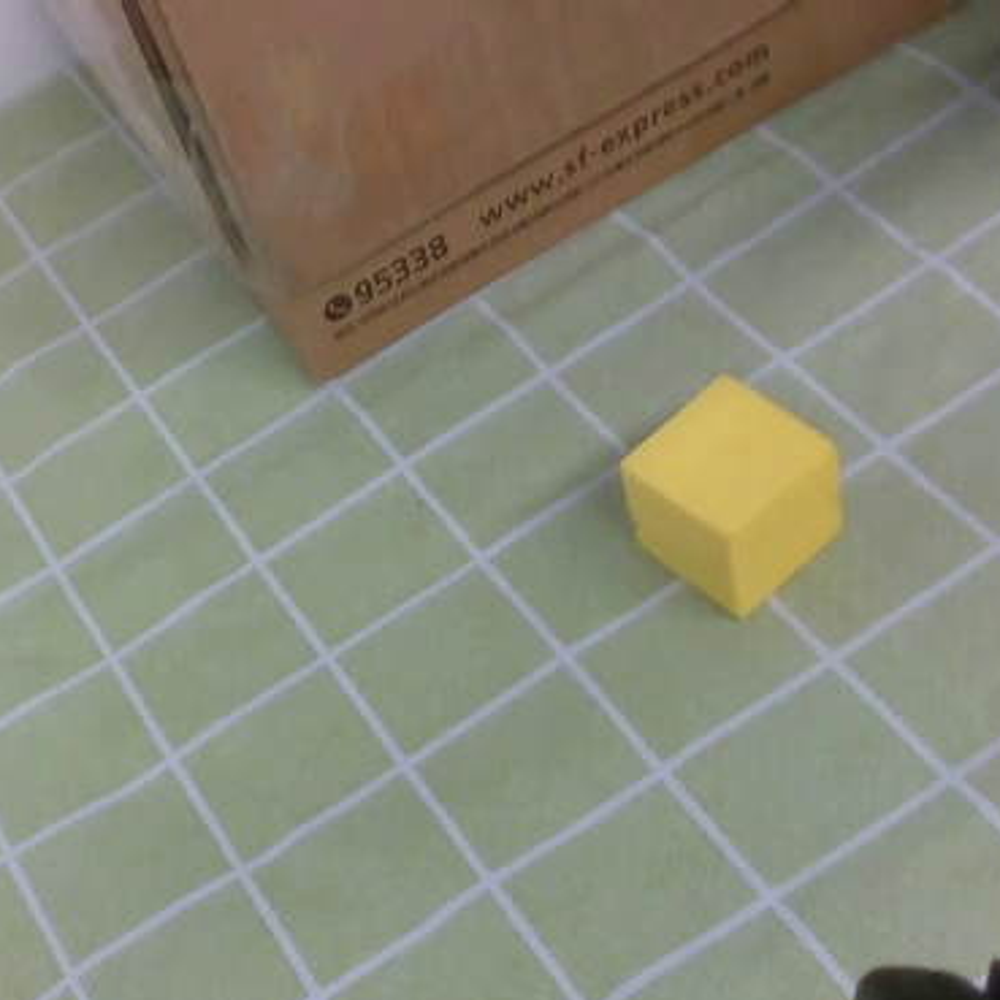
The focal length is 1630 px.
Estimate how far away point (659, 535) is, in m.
0.405
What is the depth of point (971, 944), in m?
0.349
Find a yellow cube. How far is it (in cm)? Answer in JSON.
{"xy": [733, 494], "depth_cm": 38.1}
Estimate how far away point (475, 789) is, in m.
0.399
